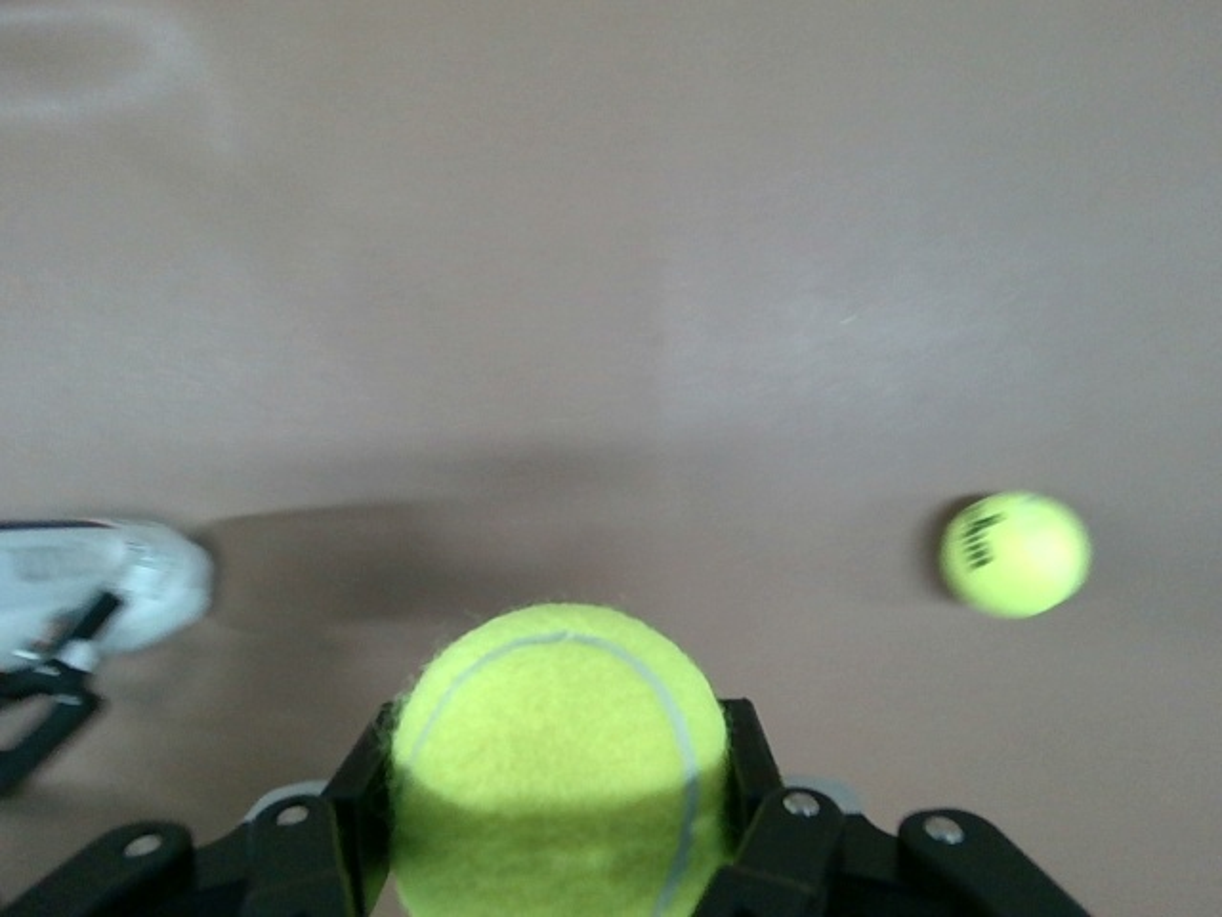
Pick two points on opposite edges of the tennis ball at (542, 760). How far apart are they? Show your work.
True size: about 5.7 cm
Opposite edges: (390, 760), (726, 760)
Size in the image = 726 - 390 = 336 px
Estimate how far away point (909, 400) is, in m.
0.44
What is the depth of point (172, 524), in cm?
48.8
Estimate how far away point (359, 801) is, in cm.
11.9
